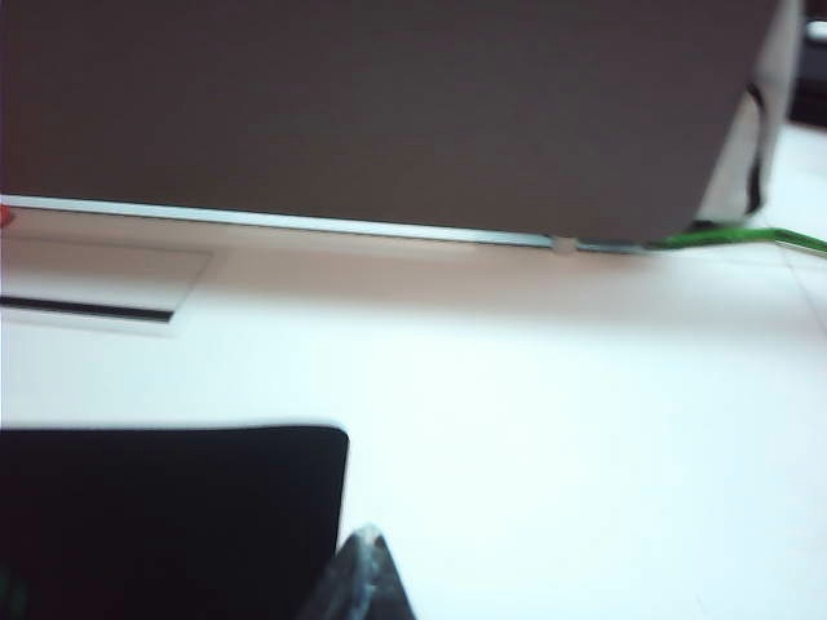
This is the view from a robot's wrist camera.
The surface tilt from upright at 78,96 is 4 deg.
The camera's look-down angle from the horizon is 42 deg.
